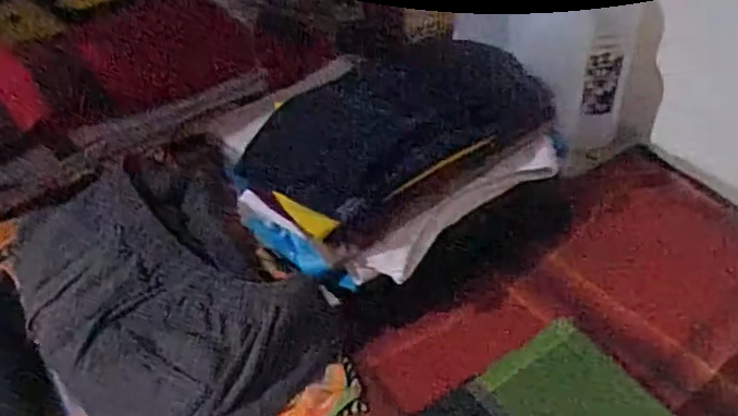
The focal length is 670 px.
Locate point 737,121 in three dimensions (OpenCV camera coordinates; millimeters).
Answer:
(426, -100, 770)

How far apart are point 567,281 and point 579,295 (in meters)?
0.021

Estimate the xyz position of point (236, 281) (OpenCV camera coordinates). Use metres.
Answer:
(-0.119, 0.066, 0.598)

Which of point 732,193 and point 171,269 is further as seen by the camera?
point 732,193

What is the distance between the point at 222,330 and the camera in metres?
0.562

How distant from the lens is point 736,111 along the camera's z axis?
764 millimetres

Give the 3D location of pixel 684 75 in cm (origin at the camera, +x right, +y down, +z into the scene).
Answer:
(36.4, -15.3, 76.9)

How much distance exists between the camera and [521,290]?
2.118 feet

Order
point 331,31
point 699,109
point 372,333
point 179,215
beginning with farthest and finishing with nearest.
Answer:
1. point 331,31
2. point 699,109
3. point 179,215
4. point 372,333

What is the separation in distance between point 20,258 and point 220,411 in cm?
31.7

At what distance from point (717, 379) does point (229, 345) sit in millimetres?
408

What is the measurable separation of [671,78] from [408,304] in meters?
0.426

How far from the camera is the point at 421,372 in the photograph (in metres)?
0.564

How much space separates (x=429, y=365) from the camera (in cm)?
56.9

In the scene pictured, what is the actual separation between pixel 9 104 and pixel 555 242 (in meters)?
0.584

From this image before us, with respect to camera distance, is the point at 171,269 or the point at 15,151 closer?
the point at 171,269

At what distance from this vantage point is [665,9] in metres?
0.740

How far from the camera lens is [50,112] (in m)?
0.718

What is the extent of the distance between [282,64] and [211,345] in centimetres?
43.7

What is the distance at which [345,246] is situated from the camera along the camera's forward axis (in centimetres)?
53.9

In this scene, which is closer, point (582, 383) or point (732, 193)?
point (582, 383)

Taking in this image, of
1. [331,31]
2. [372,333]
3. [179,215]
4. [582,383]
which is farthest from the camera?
[331,31]

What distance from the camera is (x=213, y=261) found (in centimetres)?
62.5
